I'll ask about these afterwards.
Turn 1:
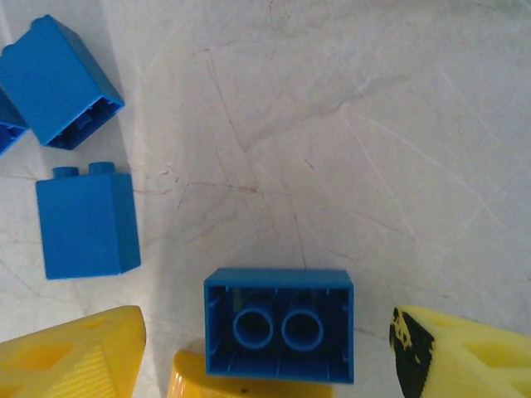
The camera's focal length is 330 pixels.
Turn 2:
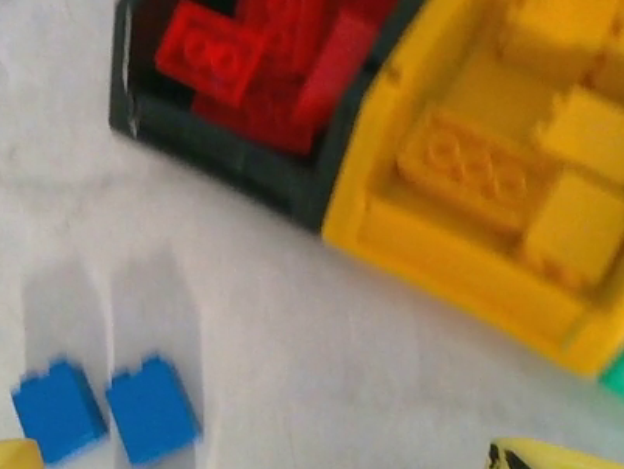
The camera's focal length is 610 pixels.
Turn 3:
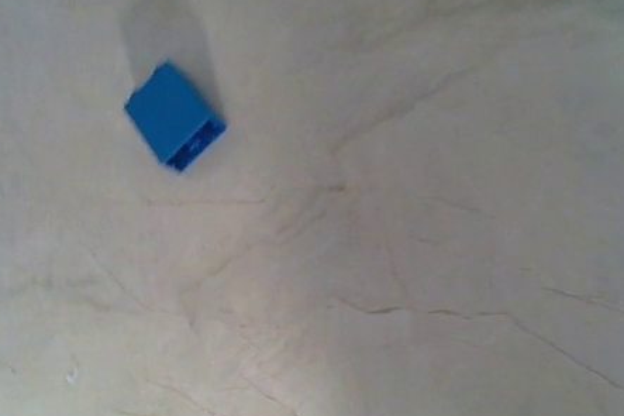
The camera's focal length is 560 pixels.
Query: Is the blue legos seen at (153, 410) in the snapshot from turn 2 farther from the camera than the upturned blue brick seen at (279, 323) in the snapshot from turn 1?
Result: Yes.
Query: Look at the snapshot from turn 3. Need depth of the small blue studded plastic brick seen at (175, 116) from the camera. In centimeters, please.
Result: 24.4 cm.
